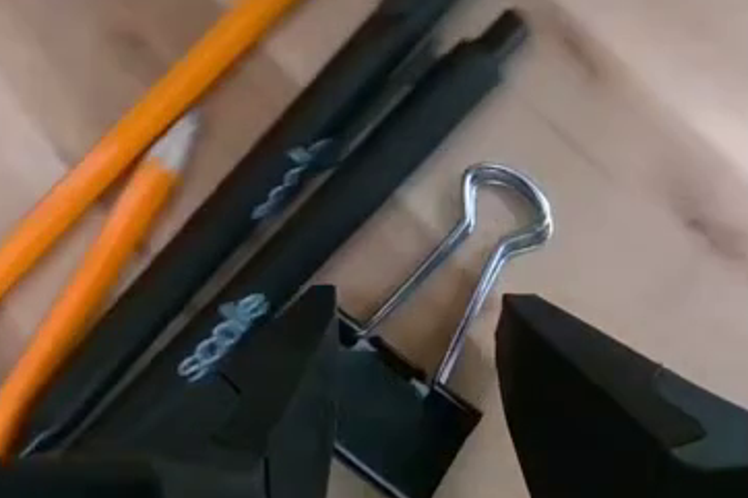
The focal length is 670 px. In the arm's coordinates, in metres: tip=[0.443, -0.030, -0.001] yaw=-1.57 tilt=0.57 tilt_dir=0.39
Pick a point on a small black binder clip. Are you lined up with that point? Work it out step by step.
Small black binder clip: pixel (401, 428)
Spot straight below the gripper: (431, 309)
Offset right in the picture ≈ -0.005 m
Offset up in the picture ≈ -0.019 m
Picture right, in the arm's axes = (cos(yaw), sin(yaw)) = (cos(-1.57), sin(-1.57)) = (0.001, -1.000)
Picture up, in the arm's axes = (-sin(yaw), cos(yaw)) = (1.000, 0.001)
Move = offset right × picture right + offset up × picture up = -0.005 × (0.001, -1.000) + (-0.019) × (1.000, 0.001) = (-0.019, 0.005) m
Target = tip + move = (0.443, -0.030) + (-0.019, 0.005) = (0.424, -0.025) m
Length of the move = √((-0.019)² + 0.005²) = 0.01965 m
Lined up (within 0.02 m)? 0.01965 < 0.02, so yes
